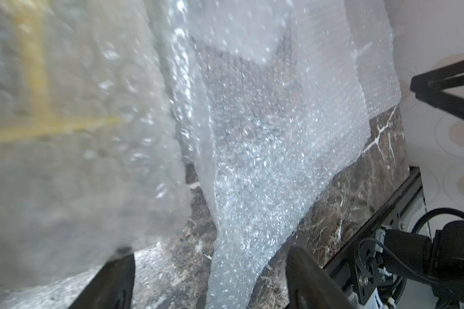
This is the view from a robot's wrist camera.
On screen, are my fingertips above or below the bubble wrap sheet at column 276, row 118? below
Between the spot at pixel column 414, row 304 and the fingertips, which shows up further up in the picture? the fingertips
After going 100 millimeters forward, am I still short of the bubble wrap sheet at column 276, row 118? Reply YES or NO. YES
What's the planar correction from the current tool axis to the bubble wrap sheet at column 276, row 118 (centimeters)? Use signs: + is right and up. [7.6, -3.2]
